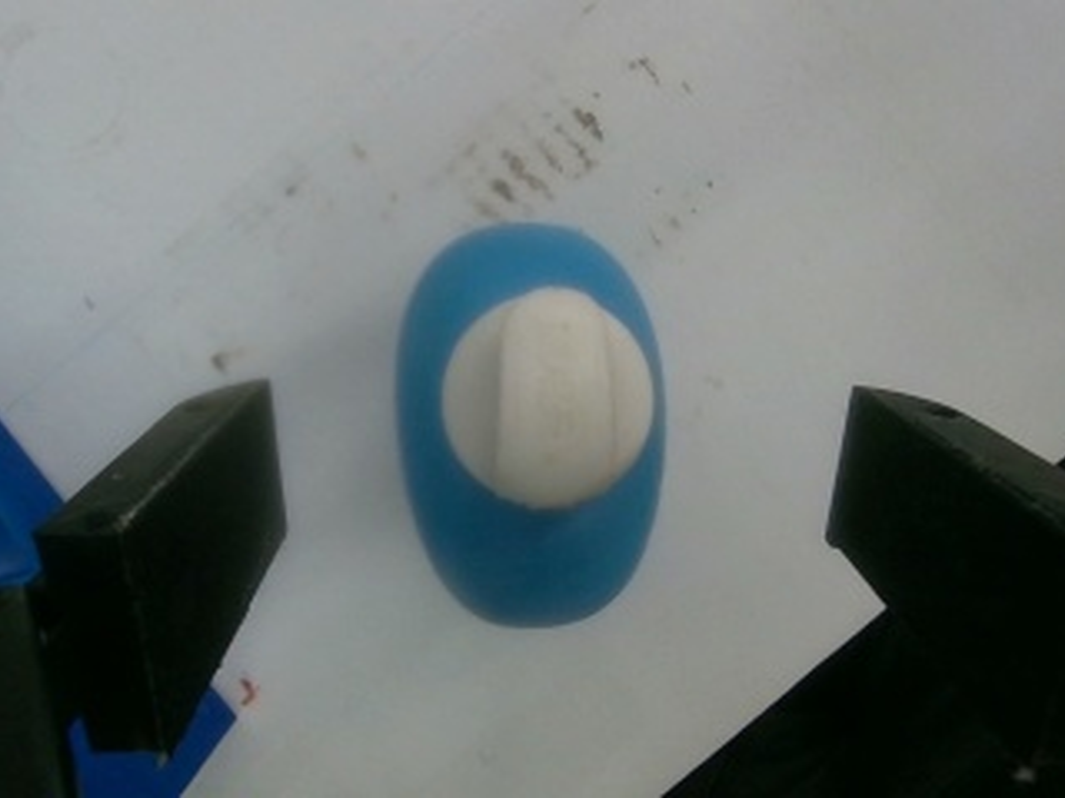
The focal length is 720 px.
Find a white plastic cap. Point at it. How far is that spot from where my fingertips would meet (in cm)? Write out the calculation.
Where the fingertips would meet: at (551, 440), depth ≈ 11.2 cm
White plastic cap: at (547, 390), depth ≈ 10.2 cm
Forward = object depth - fingertip depth = 10.2 - 11.2 = -1.0 cm
Right of the fingertips ≈ -0.2 cm
Down from the fingertips ≈ -0.8 cm
Straight-line distance = sqrt(forward^2 + right^2 + down^2) = sqrt((-1.0)^2 + (-0.2)^2 + (-0.8)^2) = 1.3 cm
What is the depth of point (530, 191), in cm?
29.6
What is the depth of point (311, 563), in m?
0.29
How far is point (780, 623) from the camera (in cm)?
30.1
